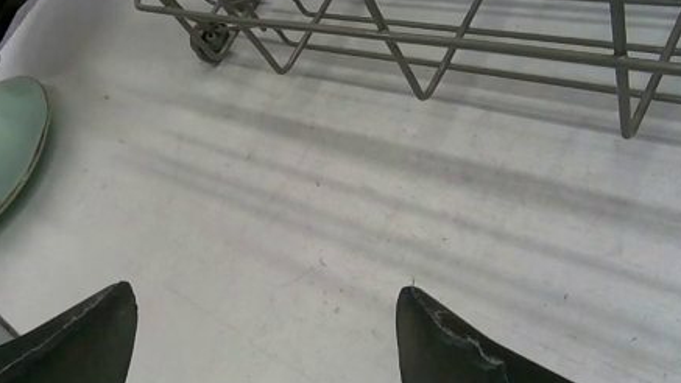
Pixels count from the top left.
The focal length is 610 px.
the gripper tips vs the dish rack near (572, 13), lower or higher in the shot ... Lower.
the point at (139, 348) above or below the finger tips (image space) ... Below.
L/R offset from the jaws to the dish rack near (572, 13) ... Right: 0.173 m.
